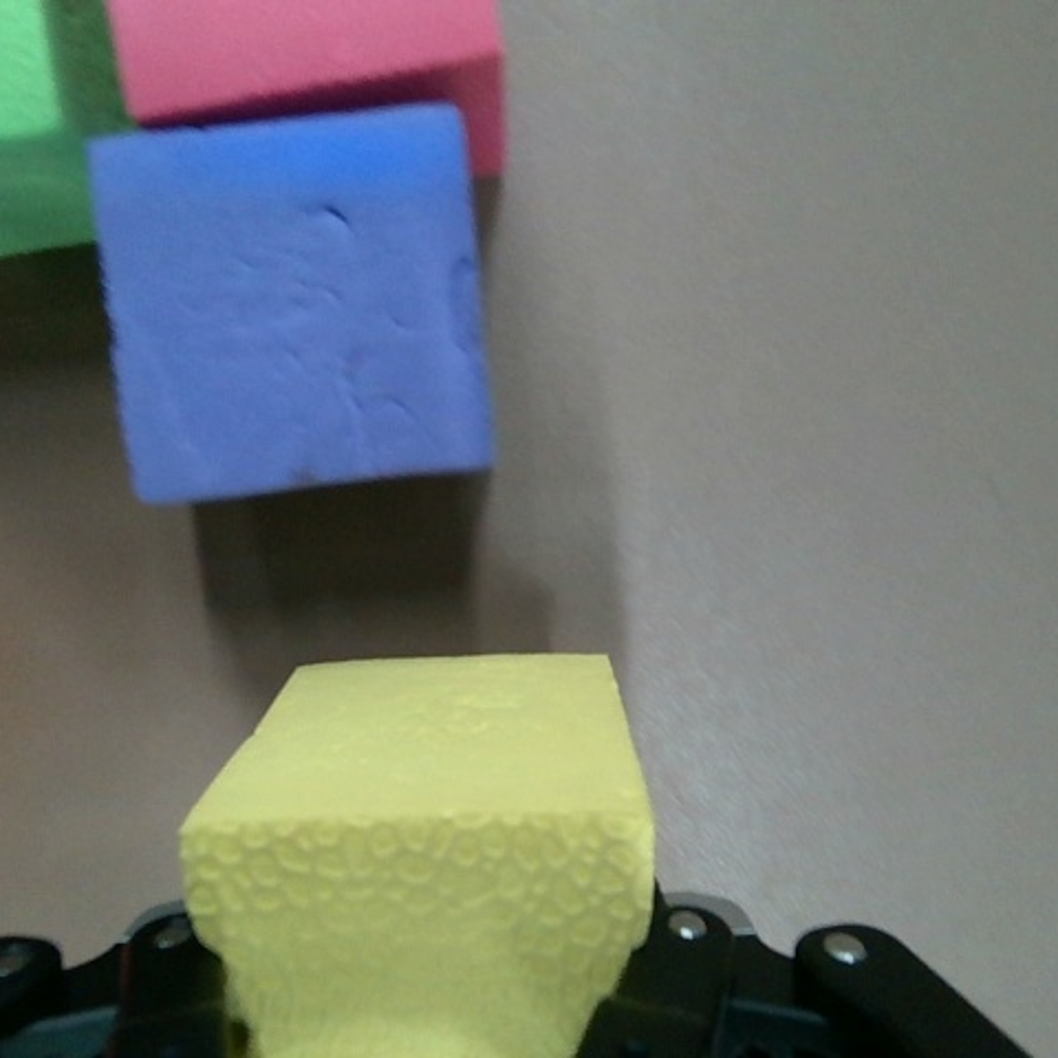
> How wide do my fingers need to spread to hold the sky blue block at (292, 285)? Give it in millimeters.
That'd be about 58 mm.
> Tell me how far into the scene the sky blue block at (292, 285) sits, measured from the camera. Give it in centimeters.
Estimated at 13.5 cm.
